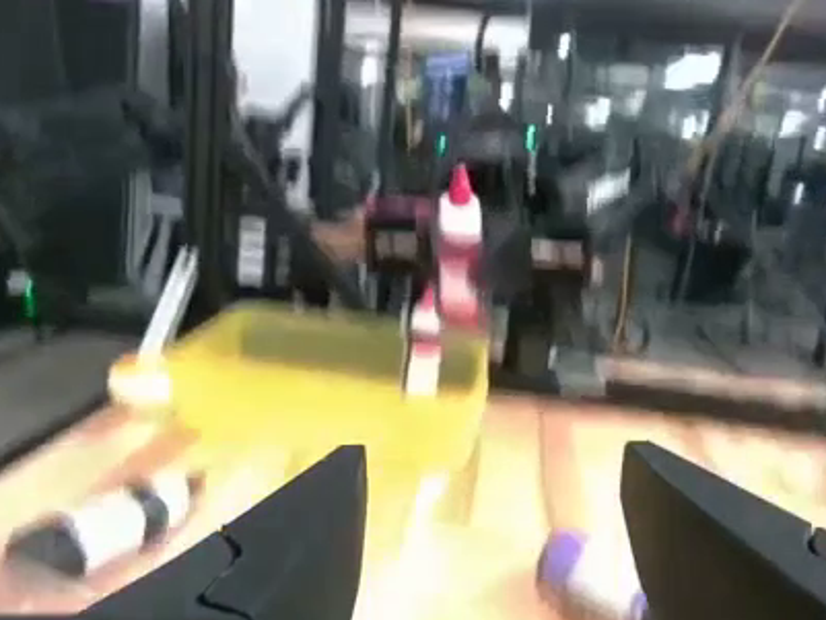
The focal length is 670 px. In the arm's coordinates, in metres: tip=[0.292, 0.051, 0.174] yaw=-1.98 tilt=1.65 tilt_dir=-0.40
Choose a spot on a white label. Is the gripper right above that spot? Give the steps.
White label: pixel (108, 522)
Where the gripper would land: below the picture
Gap right in the picture ≈ -0.186 m
Gap up in the picture ≈ 0.225 m
Picture right, in the arm's axes = (cos(yaw), sin(yaw)) = (cos(-1.98), sin(-1.98)) = (-0.398, -0.917)
Picture up, in the arm's axes = (-sin(yaw), cos(yaw)) = (0.917, -0.398)
Move = gap right × picture right + gap up × picture up = -0.186 × (-0.398, -0.917) + 0.225 × (0.917, -0.398) = (0.280, 0.081) m
New position = tip + move = (0.292, 0.051) + (0.280, 0.081) = (0.572, 0.132) m
Distance to move = √(0.280² + 0.081²) = 0.291 m
Lined up (within 0.02 m)? 0.291 ≥ 0.02, so no
